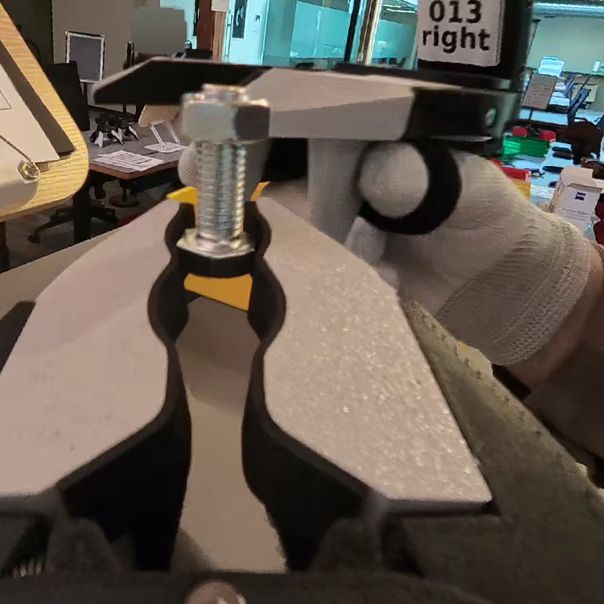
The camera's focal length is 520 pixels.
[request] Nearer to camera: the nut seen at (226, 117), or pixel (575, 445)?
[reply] nut seen at (226, 117)
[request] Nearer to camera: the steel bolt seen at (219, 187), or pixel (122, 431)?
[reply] pixel (122, 431)
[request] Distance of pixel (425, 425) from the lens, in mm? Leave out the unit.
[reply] 77
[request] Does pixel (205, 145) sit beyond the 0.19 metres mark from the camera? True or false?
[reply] False
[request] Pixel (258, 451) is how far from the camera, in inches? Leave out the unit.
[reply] 3.0
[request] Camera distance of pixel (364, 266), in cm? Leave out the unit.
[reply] 10.5
